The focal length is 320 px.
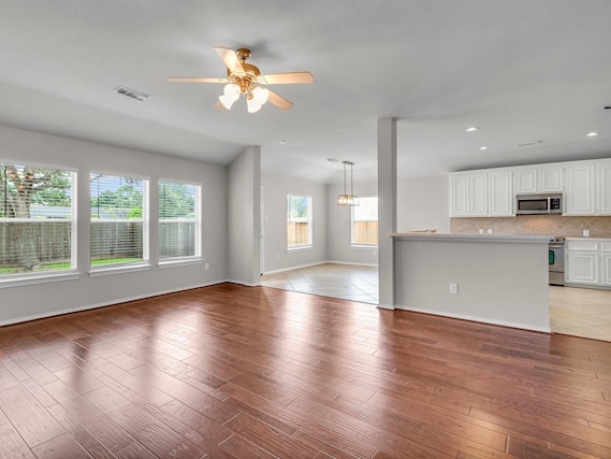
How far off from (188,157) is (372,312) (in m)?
4.16

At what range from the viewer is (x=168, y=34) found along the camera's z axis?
7.81ft

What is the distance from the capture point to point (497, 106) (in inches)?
159

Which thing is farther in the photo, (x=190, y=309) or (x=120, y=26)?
(x=190, y=309)

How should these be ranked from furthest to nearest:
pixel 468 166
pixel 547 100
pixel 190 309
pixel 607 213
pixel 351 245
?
pixel 351 245 > pixel 468 166 > pixel 607 213 > pixel 190 309 > pixel 547 100

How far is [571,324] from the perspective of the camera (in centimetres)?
399

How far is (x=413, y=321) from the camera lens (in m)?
4.03

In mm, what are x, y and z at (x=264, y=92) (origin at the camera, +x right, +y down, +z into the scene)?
(-332, -1094, 2567)

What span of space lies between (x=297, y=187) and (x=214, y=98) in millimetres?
5097

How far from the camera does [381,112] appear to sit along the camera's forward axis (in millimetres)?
4215

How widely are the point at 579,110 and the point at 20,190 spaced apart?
710 cm

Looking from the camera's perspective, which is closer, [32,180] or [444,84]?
[444,84]

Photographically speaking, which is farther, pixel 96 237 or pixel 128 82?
pixel 96 237

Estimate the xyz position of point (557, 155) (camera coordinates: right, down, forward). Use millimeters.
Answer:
(4880, -1437, 6433)

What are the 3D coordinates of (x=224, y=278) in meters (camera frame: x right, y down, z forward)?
(-1.70, 1.04, 6.66)

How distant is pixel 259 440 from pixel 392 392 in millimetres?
1030

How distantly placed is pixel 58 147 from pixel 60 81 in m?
1.44

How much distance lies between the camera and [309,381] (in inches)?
98.1

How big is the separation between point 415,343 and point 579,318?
2510 millimetres

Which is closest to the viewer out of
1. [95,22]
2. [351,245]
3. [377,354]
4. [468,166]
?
[95,22]

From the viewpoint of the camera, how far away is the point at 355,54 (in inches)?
107

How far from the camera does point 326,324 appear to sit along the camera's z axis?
391 cm

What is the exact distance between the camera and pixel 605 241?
584cm
